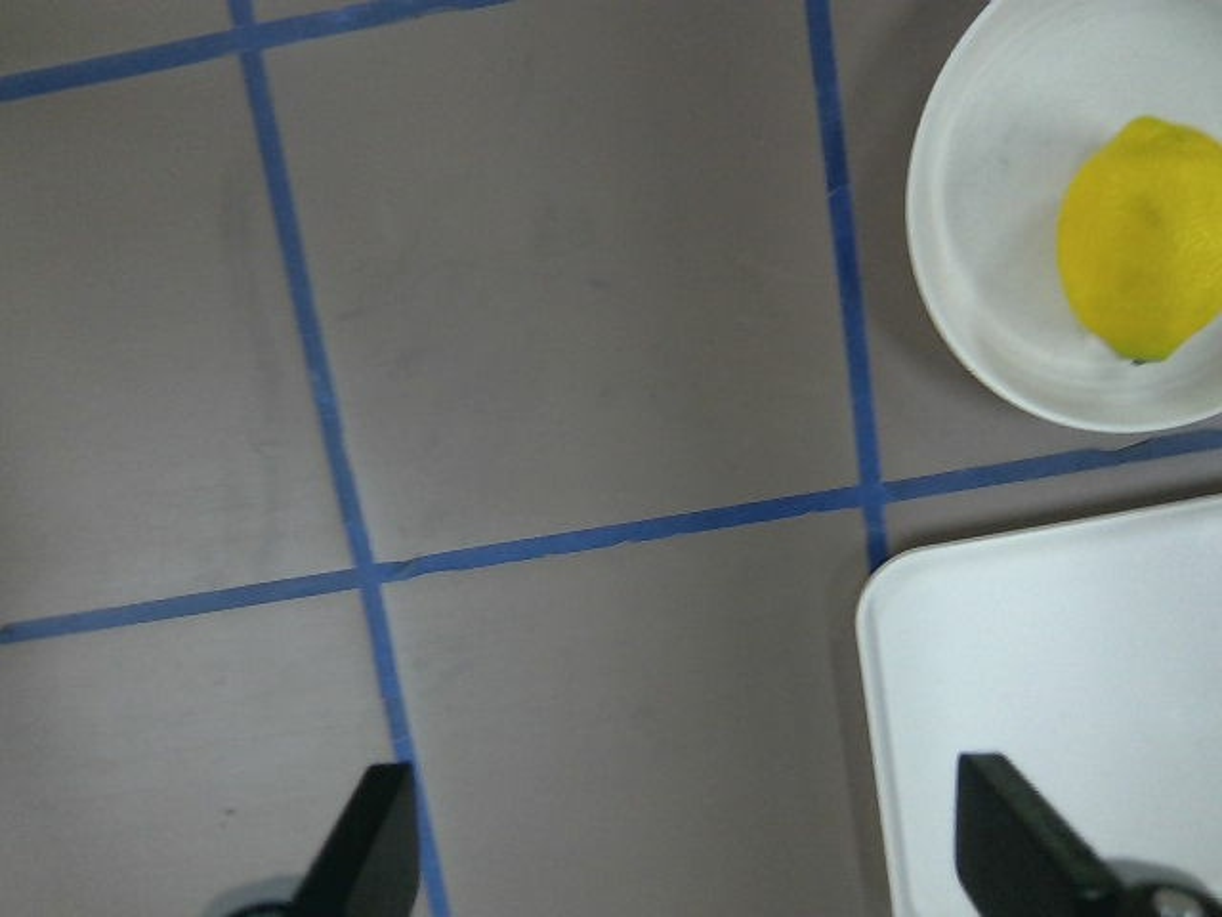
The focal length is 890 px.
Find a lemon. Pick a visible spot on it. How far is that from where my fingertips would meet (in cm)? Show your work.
Where the fingertips would meet: at (680, 780), depth ≈ 16.0 cm
Lemon: at (1146, 239), depth ≈ 33.0 cm
Ahead = object depth − fingertip depth = 33.0 − 16.0 = 17.0 cm
Right of the fingertips ≈ 18.7 cm
Down from the fingertips ≈ -14.1 cm
Straight-line distance = √(ahead² + right² + down²) = √(17.0² + 18.7² + (-14.1)²) = 28.9 cm
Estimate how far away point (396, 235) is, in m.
0.356
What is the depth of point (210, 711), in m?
0.395
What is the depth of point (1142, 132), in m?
0.339
